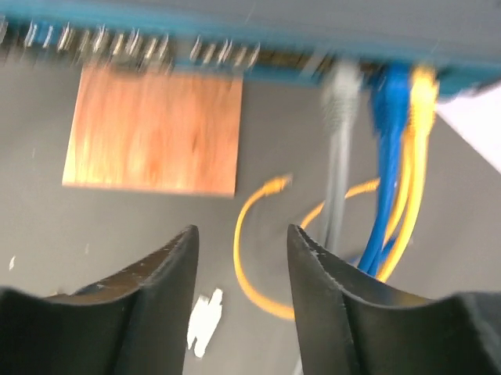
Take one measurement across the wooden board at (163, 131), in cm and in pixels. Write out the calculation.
Physical size: about 22.1 cm
Opposite edges: (72, 125), (238, 137)
Apparent size = sqrt((238 - 72)^2 + (137 - 125)^2) = 166 px
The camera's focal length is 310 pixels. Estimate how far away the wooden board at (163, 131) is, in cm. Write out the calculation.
Distance = focal length * physical size / apparent size = 310 * 22.1 / 166 = 41.3 cm
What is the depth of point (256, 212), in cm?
41.6
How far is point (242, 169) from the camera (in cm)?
42.3
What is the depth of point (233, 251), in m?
0.403
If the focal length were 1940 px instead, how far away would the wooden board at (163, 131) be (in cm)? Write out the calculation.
Distance = focal length * physical size / apparent size = 1940 * 22.1 / 166 = 258.3 cm
